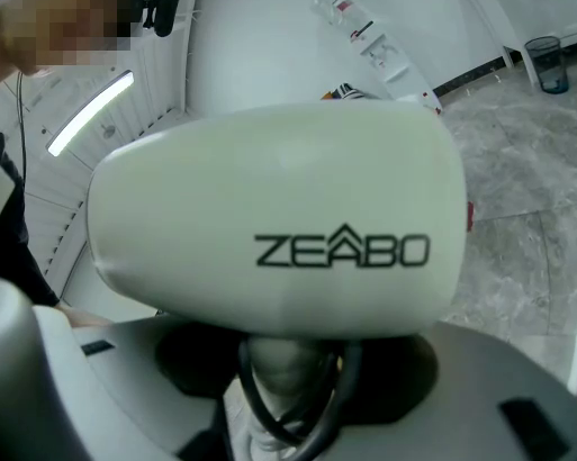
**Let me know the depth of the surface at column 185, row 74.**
71.6 inches

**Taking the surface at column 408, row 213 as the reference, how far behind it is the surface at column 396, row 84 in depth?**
32.8 inches

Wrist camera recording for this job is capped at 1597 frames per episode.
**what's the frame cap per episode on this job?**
The cap is 1597 frames per episode.

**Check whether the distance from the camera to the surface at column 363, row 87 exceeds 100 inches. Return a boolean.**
false

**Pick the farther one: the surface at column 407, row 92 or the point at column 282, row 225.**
the surface at column 407, row 92

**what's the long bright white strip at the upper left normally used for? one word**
Lighting

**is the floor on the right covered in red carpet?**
No, it's a grey marbled hard floor.

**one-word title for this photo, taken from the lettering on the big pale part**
ZEABO

